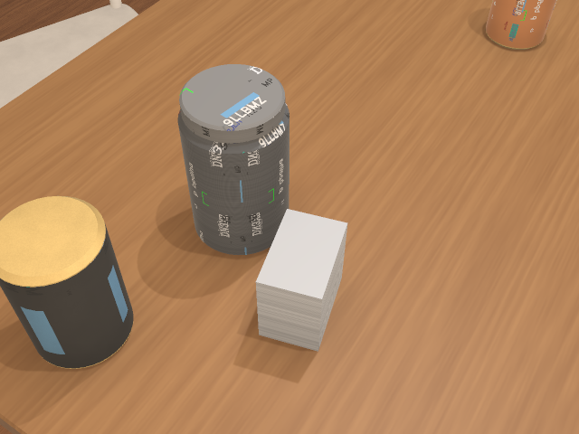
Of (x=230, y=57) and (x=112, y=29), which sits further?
(x=112, y=29)

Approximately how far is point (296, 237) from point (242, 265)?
0.085 meters

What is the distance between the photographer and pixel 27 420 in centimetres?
44.0

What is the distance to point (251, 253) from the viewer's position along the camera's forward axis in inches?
20.82

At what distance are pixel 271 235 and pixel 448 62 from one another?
328 millimetres

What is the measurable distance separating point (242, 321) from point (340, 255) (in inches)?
3.61

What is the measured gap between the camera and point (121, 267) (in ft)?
1.730

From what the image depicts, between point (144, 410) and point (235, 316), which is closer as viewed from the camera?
point (144, 410)

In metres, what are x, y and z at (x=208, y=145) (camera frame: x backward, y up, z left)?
(-0.446, 0.050, 0.056)

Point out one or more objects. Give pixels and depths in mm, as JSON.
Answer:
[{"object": "jar", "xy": [236, 155], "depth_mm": 446}, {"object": "can", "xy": [64, 280], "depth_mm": 390}]

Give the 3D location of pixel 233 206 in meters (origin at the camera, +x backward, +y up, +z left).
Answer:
(-0.484, 0.008, 0.042)

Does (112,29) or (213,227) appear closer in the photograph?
(213,227)

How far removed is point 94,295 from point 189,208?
0.169 meters

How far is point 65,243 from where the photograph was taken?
40.2cm

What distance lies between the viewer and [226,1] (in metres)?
0.800

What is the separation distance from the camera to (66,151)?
618 mm

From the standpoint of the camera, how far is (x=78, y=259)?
0.394 m

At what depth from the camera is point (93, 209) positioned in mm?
423
